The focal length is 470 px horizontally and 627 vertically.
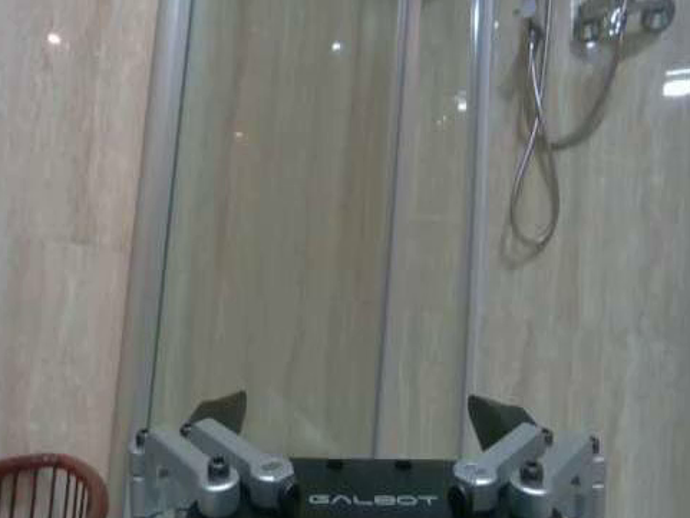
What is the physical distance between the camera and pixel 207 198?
0.708m

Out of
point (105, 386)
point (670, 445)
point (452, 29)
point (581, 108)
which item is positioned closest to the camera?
point (105, 386)

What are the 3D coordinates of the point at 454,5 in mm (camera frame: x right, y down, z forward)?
(281, -499, 1243)

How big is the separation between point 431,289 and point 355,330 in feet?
0.745

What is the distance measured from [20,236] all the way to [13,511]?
0.229 m

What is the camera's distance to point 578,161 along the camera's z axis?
1.124 meters

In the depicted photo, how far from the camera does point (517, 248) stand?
115.6 centimetres

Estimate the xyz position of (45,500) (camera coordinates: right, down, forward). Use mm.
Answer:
(-348, 209, 539)

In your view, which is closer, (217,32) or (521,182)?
(217,32)

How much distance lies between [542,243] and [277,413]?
2.258 ft

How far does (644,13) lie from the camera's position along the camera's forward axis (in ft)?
3.574

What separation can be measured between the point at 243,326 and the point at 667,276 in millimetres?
884

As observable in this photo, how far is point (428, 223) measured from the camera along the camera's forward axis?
1257mm

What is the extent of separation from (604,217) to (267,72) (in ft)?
2.577

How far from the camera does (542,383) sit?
1096 millimetres

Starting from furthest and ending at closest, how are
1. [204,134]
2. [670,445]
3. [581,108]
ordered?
[581,108]
[670,445]
[204,134]

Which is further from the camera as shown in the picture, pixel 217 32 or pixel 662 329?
pixel 662 329

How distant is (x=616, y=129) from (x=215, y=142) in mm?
907

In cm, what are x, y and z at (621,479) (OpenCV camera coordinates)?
(57.0, 34.2, 99.8)

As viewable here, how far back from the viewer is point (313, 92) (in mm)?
934

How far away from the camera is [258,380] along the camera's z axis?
829mm

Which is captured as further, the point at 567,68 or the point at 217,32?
the point at 567,68

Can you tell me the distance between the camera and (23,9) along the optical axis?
526mm
